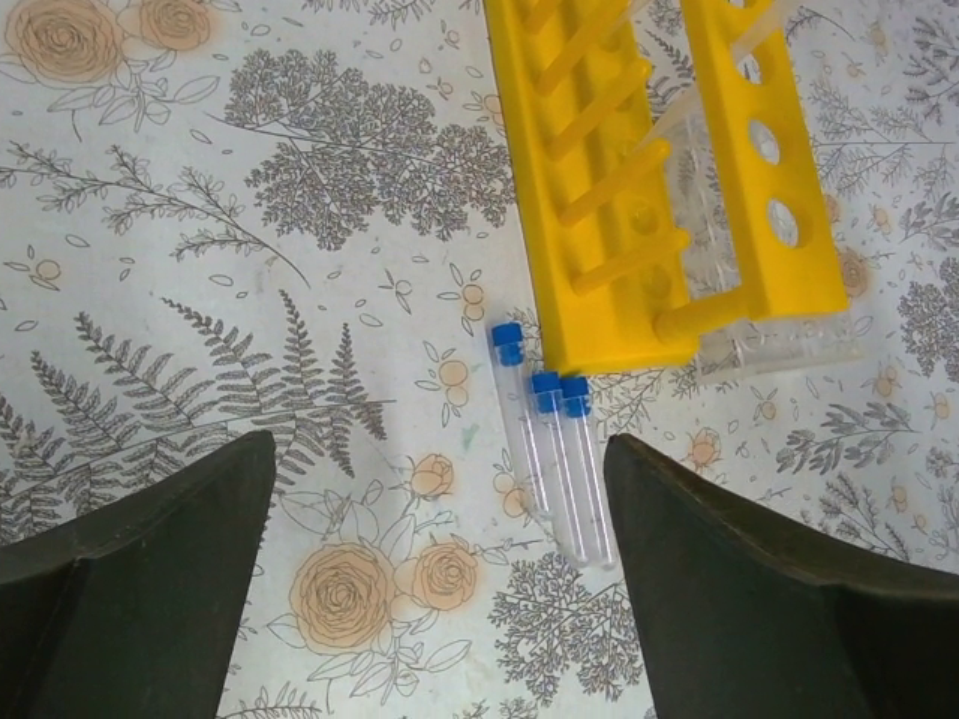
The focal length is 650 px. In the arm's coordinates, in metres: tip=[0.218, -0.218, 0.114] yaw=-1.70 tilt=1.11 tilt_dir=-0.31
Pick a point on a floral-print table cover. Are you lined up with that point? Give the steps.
Floral-print table cover: pixel (168, 238)
Spot straight below the gripper: (347, 467)
Offset right in the picture ≈ -0.071 m
Offset up in the picture ≈ 0.084 m
Picture right, in the arm's axes = (cos(yaw), sin(yaw)) = (cos(-1.70), sin(-1.70)) = (-0.129, -0.992)
Picture up, in the arm's axes = (-sin(yaw), cos(yaw)) = (0.992, -0.129)
Move = offset right × picture right + offset up × picture up = -0.071 × (-0.129, -0.992) + 0.084 × (0.992, -0.129) = (0.092, 0.060) m
New position = tip + move = (0.218, -0.218) + (0.092, 0.060) = (0.310, -0.158) m
Distance to move = √(0.092² + 0.060²) = 0.110 m
Lined up (within 0.02 m)? 0.110 ≥ 0.02, so no
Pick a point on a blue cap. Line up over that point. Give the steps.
Blue cap: pixel (547, 378)
Spot straight below the gripper: (347, 467)
Offset right in the picture ≈ 0.084 m
Offset up in the picture ≈ 0.040 m
Picture right, in the arm's axes = (cos(yaw), sin(yaw)) = (cos(-1.70), sin(-1.70)) = (-0.129, -0.992)
Picture up, in the arm's axes = (-sin(yaw), cos(yaw)) = (0.992, -0.129)
Move = offset right × picture right + offset up × picture up = 0.084 × (-0.129, -0.992) + 0.040 × (0.992, -0.129) = (0.029, -0.088) m
New position = tip + move = (0.218, -0.218) + (0.029, -0.088) = (0.247, -0.306) m
Distance to move = √(0.029² + (-0.088)²) = 0.093 m
Lined up to begin with (within 0.02 m)? 0.093 ≥ 0.02, so no
